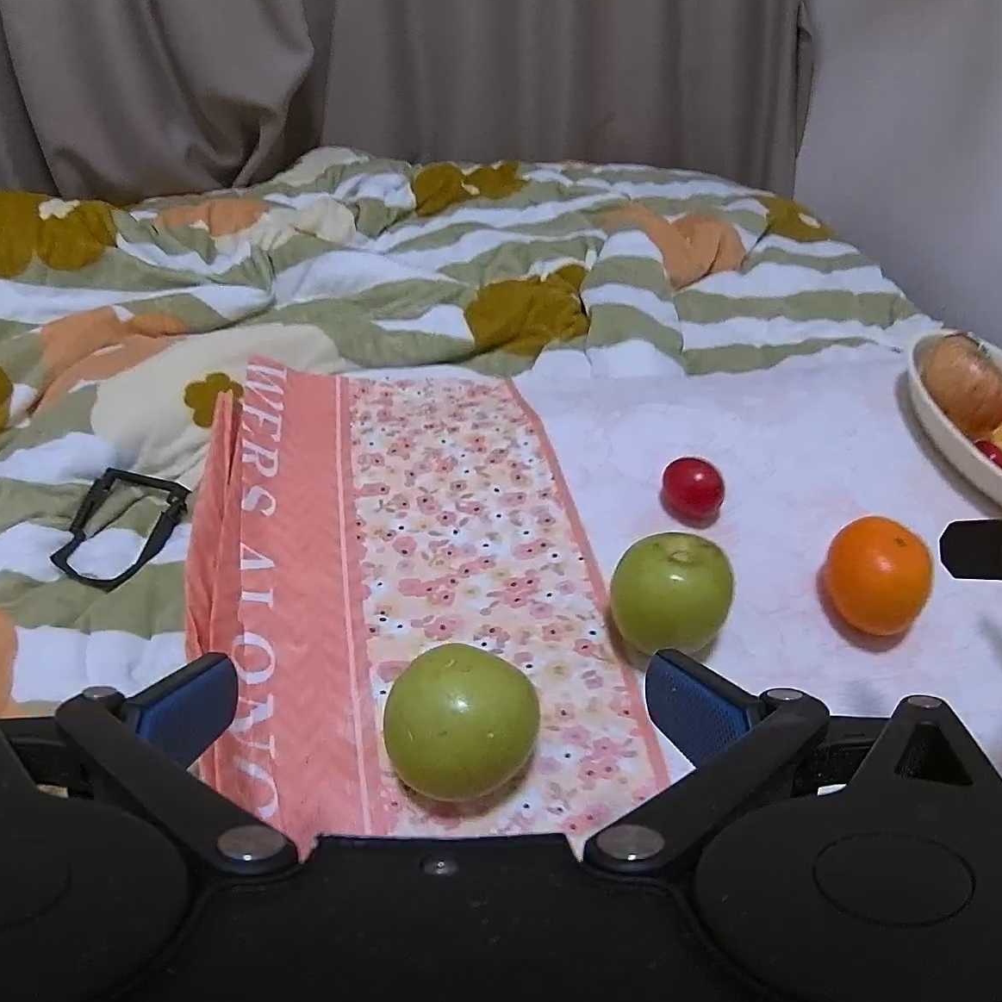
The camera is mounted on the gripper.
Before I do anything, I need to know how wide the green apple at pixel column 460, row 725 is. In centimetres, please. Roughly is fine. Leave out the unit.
5

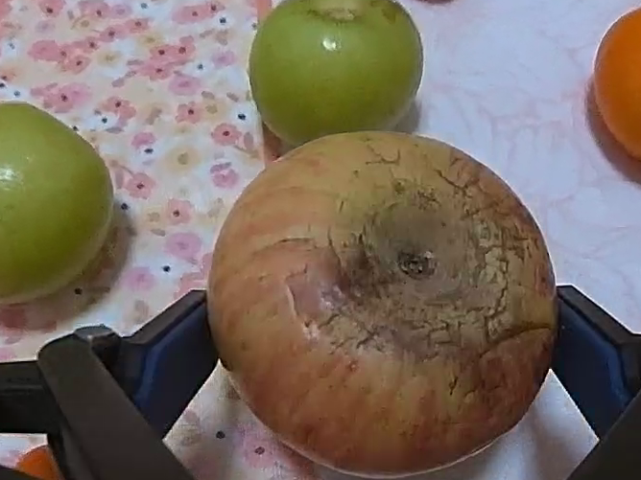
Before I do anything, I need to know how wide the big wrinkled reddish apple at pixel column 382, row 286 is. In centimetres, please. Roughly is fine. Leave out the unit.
6

